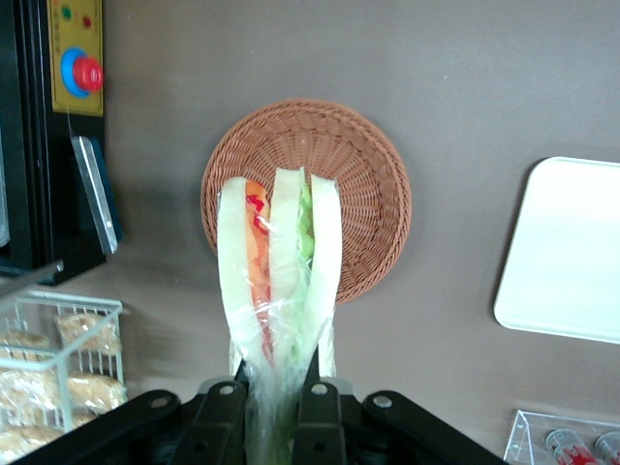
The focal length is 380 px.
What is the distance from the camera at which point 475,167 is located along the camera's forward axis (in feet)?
1.741

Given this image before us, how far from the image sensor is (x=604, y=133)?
50.1cm

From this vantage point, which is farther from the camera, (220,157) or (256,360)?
(220,157)

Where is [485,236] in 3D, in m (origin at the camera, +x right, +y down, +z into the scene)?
(0.257, -0.001, 0.557)

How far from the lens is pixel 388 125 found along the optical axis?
1.730 feet

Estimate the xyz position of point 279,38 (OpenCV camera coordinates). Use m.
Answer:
(-0.045, -0.273, 0.511)

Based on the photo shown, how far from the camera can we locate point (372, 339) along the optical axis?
625mm

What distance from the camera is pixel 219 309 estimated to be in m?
0.640

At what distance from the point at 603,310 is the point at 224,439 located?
0.668 m

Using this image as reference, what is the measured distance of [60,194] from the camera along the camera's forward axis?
0.497 metres

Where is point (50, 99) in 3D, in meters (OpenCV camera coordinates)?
(-0.321, -0.170, 0.458)

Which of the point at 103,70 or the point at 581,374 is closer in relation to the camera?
the point at 103,70

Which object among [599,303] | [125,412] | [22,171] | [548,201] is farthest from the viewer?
[599,303]

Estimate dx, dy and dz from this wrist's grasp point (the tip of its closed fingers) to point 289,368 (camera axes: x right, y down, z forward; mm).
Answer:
(4, -9, -39)

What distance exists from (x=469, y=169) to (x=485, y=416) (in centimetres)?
42.6

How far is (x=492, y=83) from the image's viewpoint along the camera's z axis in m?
0.499

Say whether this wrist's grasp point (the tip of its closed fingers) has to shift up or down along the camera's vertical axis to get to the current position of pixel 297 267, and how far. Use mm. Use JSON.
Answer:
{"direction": "up", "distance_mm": 41}

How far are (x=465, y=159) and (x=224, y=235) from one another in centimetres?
47.1

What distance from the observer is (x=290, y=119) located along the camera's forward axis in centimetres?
50.3

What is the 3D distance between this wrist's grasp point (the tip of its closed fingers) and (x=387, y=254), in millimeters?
379

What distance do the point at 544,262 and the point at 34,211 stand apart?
2.306 feet

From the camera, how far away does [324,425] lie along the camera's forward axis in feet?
0.302

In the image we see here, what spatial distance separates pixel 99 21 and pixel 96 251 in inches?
13.05

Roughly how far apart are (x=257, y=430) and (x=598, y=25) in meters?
0.607

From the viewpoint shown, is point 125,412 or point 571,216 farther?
point 571,216

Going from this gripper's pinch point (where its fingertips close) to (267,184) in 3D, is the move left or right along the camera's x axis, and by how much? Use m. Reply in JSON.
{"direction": "left", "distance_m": 0.054}

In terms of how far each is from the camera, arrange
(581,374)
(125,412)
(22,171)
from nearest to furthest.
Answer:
(125,412) < (22,171) < (581,374)
